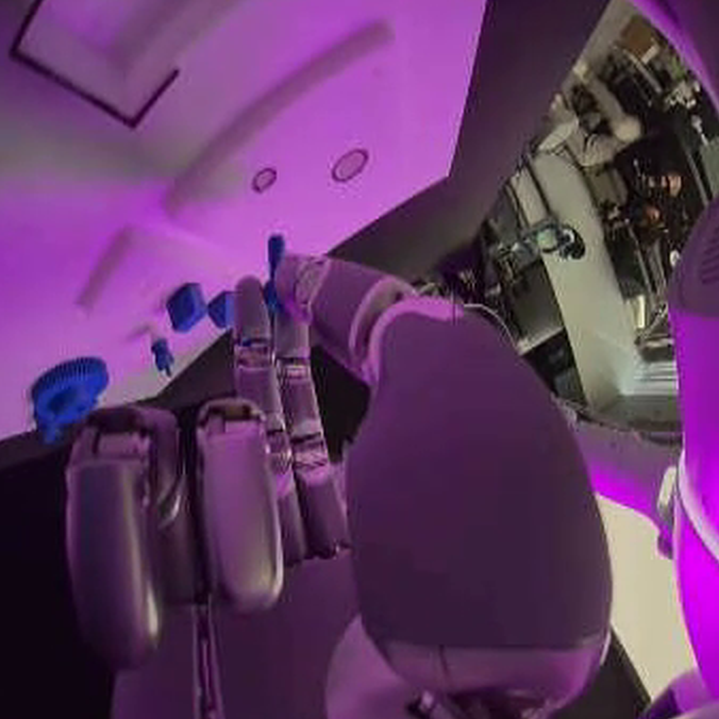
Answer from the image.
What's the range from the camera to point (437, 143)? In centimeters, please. About 18 cm.
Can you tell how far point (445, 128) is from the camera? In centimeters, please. About 17 cm from the camera.
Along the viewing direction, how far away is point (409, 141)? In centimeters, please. Maybe 16 cm.
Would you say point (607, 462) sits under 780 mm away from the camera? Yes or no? yes
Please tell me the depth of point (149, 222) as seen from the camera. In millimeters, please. 101 mm.
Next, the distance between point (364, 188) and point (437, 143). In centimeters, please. About 6 cm, straight-line.
